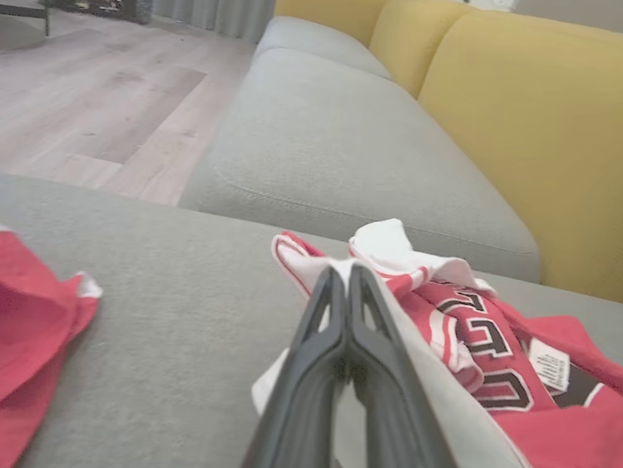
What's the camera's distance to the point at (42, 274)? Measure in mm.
227 millimeters
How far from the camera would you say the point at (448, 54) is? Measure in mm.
1305 millimeters
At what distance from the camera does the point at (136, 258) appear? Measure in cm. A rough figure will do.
31 centimeters
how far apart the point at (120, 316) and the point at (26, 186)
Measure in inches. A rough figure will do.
8 inches
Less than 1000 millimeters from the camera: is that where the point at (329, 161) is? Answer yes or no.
Yes
